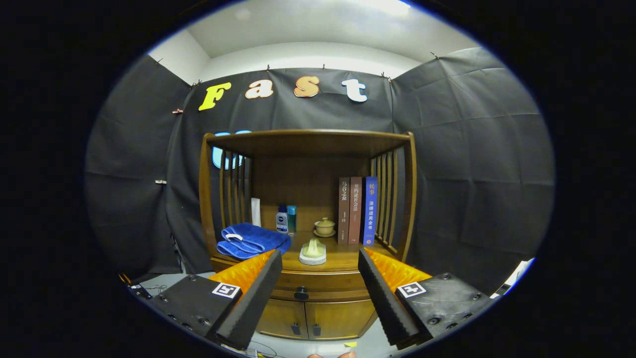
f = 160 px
### How much distance lies between the bench located at (343, 258) and the spot at pixel (235, 233), point to point (millimeters)? No need to be exact. Digits only.
331

### i need the depth for the spot at pixel (386, 298)
Use millimeters. No need to be exact. Digits only.
62

### Tell which is farther away: the scrub brush located at (312, 251) or the spot at pixel (423, 267).
spot at pixel (423, 267)

### Give the depth of the saucer located at (325, 234) relative to the camera. Use millimeters. No need to be exact. Digits only.
606

### I'm trying to tell which is farther from the camera, the brown wooden cabinet located at (308, 208) or the folded blue towel located at (252, 240).
brown wooden cabinet

### Please tell me the depth of the spot at pixel (235, 233) as seen from the camera. Use millimeters. No need to be exact. Digits only.
421

### Tell me the distance from the viewpoint to the bench located at (343, 258). Use millimeters. No need to be exact. Digits only.
425

### what is distance of the spot at pixel (395, 76) to the camera
Use millimeters. No need to be exact. Digits only.
1167

